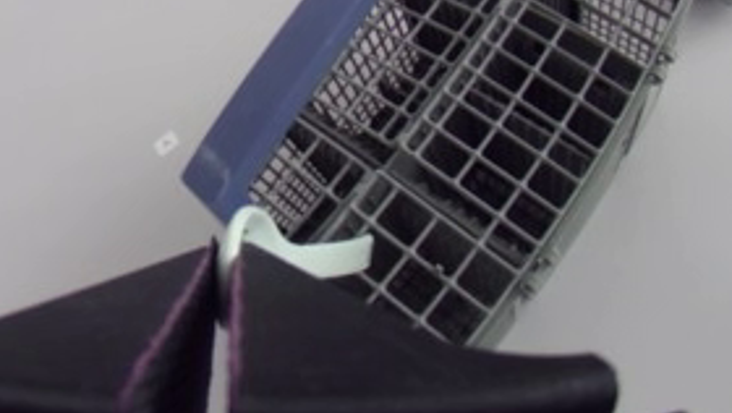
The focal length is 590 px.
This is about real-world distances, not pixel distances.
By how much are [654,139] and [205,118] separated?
311 mm

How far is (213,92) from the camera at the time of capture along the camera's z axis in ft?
1.40

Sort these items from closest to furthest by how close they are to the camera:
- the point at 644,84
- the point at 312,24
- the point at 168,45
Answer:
the point at 312,24
the point at 644,84
the point at 168,45

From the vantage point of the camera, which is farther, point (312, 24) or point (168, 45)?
point (168, 45)

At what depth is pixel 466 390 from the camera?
0.149 feet

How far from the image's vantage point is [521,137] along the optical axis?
232 millimetres

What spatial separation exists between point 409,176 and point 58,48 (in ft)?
1.40

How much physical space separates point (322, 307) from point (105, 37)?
1.628 feet

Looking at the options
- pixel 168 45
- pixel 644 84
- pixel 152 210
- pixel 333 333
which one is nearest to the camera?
pixel 333 333

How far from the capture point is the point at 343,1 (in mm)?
154

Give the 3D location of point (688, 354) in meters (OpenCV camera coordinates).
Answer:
(0.182, 0.088, 0.290)

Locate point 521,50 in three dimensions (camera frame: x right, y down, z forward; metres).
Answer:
(0.069, -0.064, 0.244)

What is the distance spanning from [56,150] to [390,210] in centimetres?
35.2

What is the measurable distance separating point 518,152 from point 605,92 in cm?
4.6

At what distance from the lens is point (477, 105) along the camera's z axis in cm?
24.1

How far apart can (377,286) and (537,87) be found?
10.4cm

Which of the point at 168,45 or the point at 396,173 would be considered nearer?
the point at 396,173

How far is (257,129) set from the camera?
153mm

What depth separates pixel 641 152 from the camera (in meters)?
0.33

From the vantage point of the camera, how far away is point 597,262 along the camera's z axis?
1.053 ft

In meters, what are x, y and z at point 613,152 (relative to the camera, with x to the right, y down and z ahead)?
(0.100, -0.018, 0.224)

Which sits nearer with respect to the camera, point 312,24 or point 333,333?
point 333,333

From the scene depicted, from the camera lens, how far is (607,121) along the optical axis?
0.730 feet
